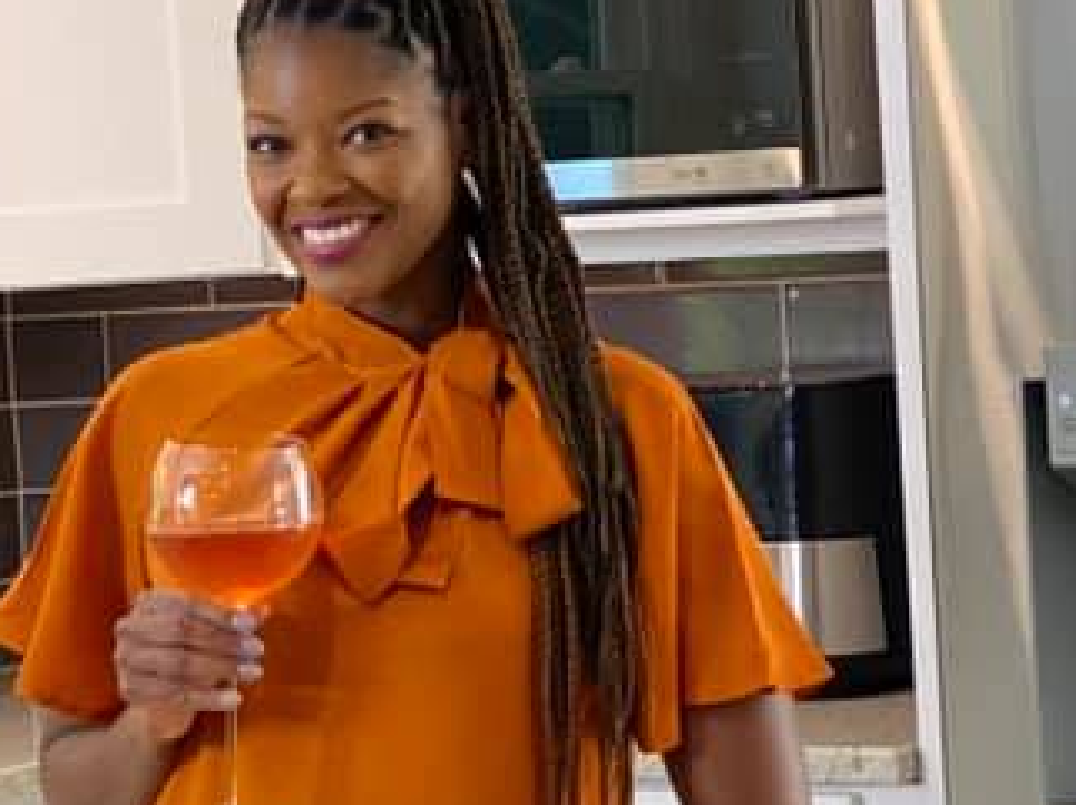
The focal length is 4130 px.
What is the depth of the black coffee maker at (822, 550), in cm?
403.9
